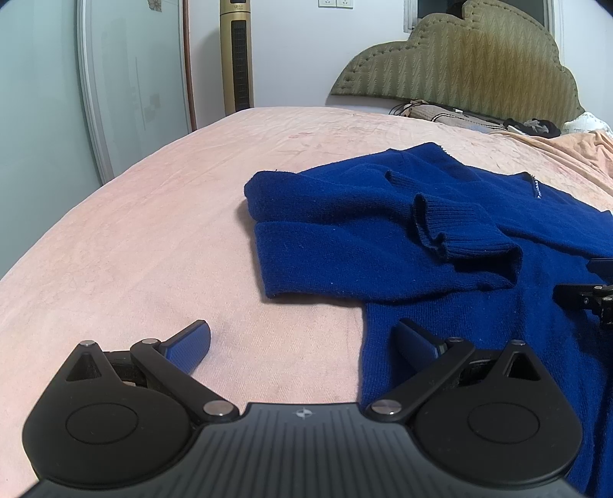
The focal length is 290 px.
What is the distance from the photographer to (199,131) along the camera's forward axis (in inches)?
18.48

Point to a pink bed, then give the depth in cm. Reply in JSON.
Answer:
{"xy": [134, 238], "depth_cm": 20.2}

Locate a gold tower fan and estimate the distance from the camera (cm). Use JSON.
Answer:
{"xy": [236, 54], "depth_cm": 94.8}

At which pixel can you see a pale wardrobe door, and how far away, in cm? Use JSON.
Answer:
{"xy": [127, 77], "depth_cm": 70.5}

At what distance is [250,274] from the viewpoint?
174 millimetres

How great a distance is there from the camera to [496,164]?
0.389 m

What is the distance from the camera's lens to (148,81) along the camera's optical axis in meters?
0.849

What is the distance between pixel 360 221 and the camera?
189 mm

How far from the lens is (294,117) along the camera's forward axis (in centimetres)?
55.4

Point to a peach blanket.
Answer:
[575, 149]

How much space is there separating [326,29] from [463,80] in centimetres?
77.1

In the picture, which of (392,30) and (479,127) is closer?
(479,127)

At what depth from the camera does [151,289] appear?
0.160 m

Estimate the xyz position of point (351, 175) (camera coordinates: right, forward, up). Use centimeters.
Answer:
(4.4, 24.5, 7.1)

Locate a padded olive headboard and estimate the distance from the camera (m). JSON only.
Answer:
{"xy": [460, 65], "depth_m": 1.090}

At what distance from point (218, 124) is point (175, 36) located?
3.287 ft

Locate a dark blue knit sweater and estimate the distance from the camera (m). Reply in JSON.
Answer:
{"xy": [364, 245], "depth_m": 0.170}

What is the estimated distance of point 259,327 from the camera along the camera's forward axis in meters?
0.143

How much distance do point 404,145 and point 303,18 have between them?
46.05 inches

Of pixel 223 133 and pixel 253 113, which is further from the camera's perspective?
pixel 253 113

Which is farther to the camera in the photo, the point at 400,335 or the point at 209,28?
the point at 209,28

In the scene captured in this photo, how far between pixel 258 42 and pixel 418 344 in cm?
150.6

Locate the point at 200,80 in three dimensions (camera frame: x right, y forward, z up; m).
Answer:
(-0.526, 1.219, 0.907)
